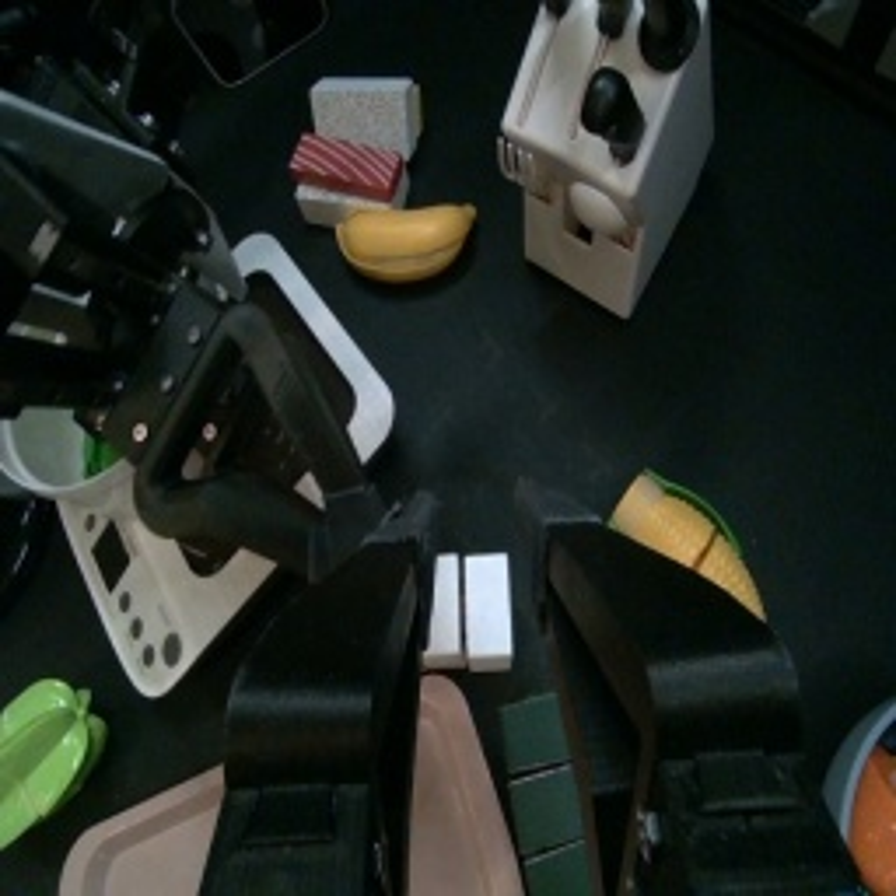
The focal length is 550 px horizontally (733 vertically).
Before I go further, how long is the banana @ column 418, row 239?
7.9 cm
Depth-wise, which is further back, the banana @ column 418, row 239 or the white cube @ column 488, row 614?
the banana
